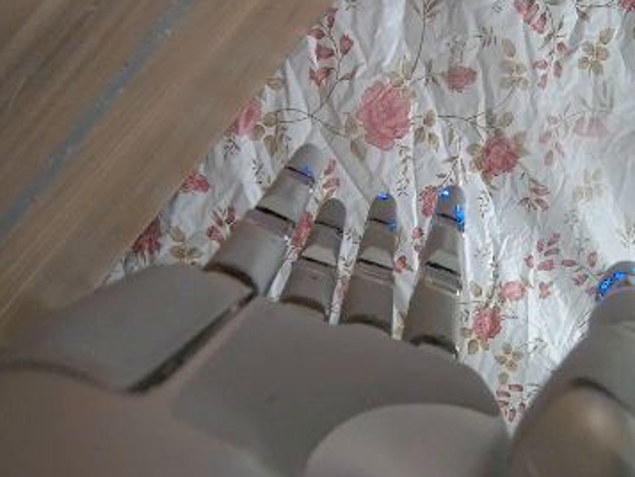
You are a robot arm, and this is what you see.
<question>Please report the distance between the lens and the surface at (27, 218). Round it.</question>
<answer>I'd estimate 0.36 m.</answer>
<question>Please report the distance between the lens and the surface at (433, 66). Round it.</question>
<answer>I'd estimate 0.53 m.</answer>
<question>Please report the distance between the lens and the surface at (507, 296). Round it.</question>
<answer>I'd estimate 0.56 m.</answer>
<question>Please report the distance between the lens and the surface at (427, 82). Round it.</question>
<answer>I'd estimate 0.53 m.</answer>
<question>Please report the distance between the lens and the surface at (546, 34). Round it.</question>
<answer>I'd estimate 0.49 m.</answer>
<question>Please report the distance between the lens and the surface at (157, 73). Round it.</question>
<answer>I'd estimate 0.35 m.</answer>
